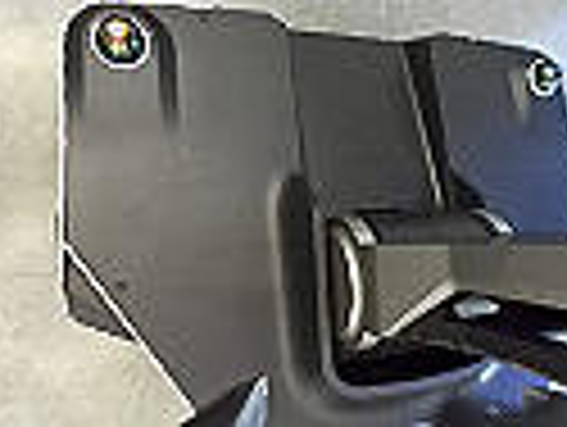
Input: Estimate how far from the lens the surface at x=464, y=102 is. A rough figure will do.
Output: 52cm.
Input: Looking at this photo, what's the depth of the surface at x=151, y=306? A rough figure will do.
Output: 38cm.
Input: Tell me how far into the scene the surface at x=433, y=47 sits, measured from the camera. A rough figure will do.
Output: 52cm.
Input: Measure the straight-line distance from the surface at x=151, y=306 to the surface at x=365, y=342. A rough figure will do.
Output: 19cm.
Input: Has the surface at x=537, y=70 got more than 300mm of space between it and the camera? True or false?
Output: True.
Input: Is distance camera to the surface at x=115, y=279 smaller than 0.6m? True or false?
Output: True.
